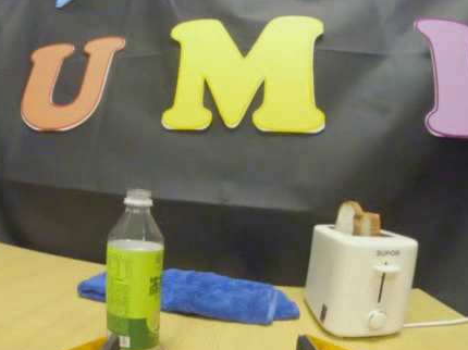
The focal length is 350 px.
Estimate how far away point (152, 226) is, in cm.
37.2
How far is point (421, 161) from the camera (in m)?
0.60
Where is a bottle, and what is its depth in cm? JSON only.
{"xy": [134, 279], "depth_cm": 34.2}
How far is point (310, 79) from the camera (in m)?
0.69
